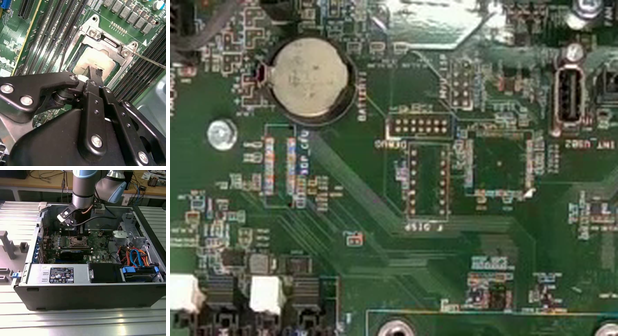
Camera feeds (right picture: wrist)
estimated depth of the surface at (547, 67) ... 18 cm
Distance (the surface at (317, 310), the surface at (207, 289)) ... 3 cm
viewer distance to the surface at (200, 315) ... 17 cm
